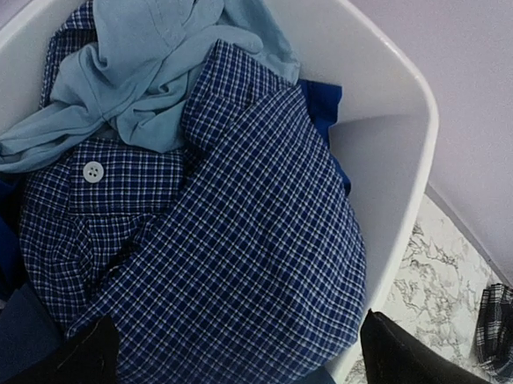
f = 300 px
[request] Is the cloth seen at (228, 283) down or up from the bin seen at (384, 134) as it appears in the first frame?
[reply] down
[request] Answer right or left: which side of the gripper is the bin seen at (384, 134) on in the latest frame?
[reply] right
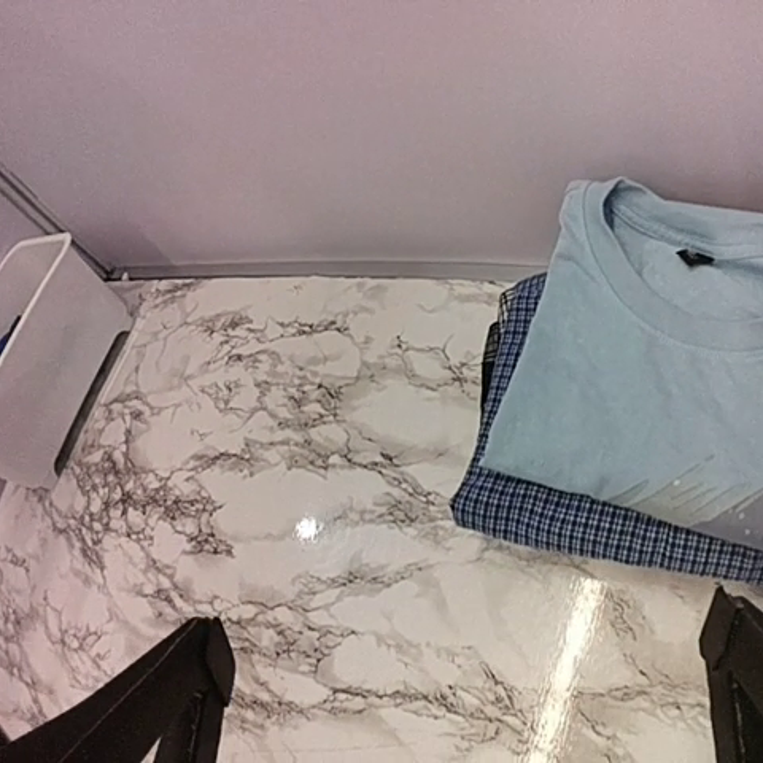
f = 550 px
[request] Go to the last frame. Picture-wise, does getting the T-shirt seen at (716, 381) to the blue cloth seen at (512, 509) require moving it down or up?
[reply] down
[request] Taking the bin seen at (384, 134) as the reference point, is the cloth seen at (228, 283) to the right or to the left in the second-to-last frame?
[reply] left
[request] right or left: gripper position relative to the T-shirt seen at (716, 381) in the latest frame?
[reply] left
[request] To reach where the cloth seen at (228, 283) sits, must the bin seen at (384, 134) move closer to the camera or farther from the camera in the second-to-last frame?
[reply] closer
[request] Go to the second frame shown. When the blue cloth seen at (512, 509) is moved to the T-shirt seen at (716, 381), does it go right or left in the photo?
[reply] right
